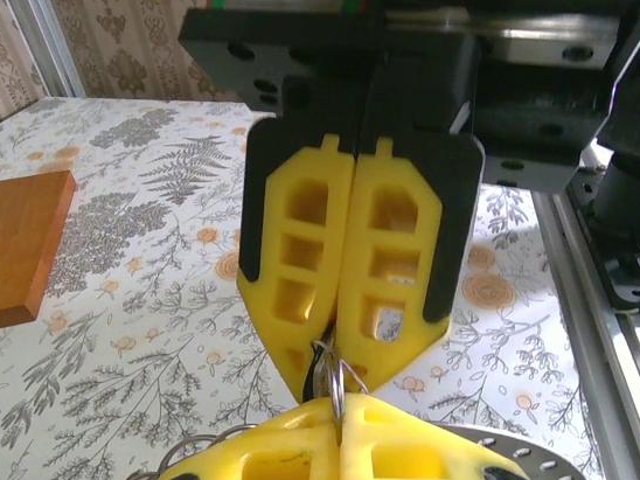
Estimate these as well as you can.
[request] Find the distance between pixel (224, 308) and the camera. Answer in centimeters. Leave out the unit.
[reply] 34.7
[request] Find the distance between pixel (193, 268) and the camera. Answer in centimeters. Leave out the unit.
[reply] 38.6
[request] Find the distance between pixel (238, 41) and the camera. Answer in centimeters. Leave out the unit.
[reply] 10.5
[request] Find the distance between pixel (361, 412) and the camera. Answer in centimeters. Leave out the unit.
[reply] 8.2
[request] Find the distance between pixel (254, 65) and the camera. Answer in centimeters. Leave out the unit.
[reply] 11.3
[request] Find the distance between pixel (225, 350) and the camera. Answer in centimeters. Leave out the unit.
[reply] 31.6
